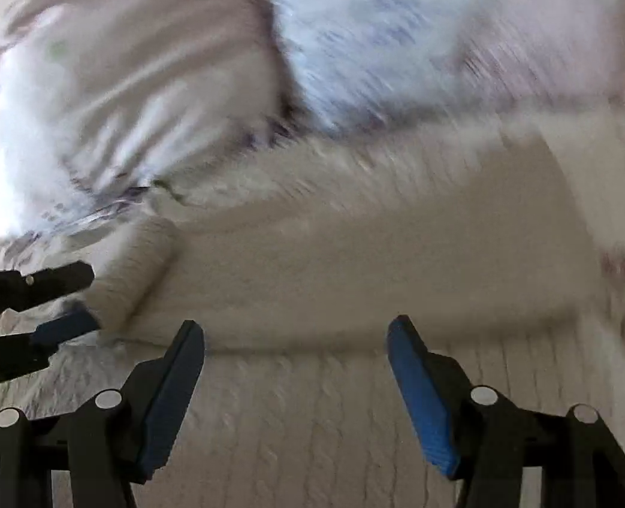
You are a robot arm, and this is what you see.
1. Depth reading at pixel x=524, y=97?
266mm
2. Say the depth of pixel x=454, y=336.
153mm
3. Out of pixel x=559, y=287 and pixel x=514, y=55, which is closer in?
Pixel x=559, y=287
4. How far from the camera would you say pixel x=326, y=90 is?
289mm
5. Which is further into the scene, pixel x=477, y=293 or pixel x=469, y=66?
Pixel x=469, y=66
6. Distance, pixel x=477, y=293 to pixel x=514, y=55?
219mm
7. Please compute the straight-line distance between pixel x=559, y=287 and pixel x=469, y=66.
205mm
